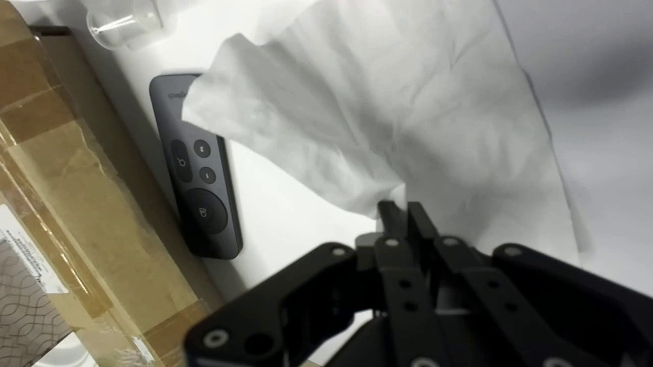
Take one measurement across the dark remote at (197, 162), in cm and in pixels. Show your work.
Real size ≈ 13.9 cm
Edge pixels: (175, 74), (221, 258)
Apparent size = √((221 − 175)² + (258 − 74)²) = 190 px
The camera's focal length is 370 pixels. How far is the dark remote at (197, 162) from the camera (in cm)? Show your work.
Distance = focal length × real size ÷ apparent size = 370 × 13.9 ÷ 190 = 27.1 cm
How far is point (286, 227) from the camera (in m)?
0.273
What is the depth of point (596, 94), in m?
0.188
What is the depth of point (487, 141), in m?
0.195
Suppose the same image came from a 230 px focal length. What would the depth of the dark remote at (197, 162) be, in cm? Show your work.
Distance = focal length × real size ÷ apparent size = 230 × 13.9 ÷ 190 = 16.8 cm
